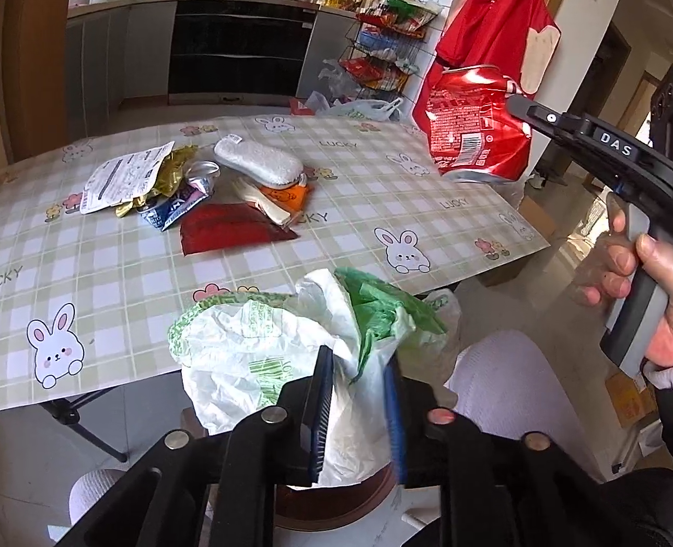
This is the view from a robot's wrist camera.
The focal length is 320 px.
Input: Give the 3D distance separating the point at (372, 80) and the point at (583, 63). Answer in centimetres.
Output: Roughly 109.4 cm in a straight line.
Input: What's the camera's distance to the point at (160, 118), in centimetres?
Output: Close to 157.0 cm.
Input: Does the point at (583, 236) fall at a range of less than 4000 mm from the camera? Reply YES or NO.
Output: YES.
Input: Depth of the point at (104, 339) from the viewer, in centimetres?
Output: 26.1 cm or so.
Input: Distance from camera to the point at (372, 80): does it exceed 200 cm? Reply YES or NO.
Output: NO.
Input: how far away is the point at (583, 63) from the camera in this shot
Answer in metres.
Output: Maybe 0.775 m.
